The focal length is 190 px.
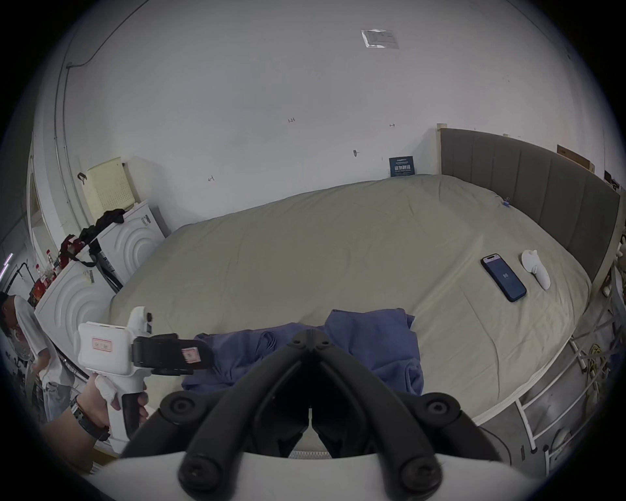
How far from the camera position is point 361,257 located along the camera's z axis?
48.0 cm

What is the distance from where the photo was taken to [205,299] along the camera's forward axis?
47.2 centimetres

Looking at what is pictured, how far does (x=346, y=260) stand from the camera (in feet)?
1.587

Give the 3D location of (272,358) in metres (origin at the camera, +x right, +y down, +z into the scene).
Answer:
(-0.019, 0.049, 0.074)

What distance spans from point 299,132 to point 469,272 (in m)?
1.087

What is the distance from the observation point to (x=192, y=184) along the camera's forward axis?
1.117 meters

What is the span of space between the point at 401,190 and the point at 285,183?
2.330 feet

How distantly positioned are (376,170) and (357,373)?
1240 millimetres

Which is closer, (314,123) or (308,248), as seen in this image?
(308,248)

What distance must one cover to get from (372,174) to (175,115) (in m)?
1.439

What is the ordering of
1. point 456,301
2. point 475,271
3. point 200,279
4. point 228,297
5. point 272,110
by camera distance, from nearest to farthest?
point 456,301, point 475,271, point 228,297, point 200,279, point 272,110

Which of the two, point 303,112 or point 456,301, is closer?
point 456,301

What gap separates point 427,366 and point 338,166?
1.119 metres

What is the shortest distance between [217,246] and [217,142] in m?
0.750

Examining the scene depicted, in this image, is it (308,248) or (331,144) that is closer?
(308,248)

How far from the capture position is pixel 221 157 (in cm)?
102.7

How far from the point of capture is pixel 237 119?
89.8cm

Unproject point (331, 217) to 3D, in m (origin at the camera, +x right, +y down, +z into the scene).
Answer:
(0.070, -0.129, 0.713)

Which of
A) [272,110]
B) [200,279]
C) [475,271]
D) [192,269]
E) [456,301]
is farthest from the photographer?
[272,110]

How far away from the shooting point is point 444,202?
24.25 inches

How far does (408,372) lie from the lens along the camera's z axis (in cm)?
17.6

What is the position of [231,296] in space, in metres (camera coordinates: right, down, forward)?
(-0.220, 0.123, 0.462)

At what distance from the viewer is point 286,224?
0.761m
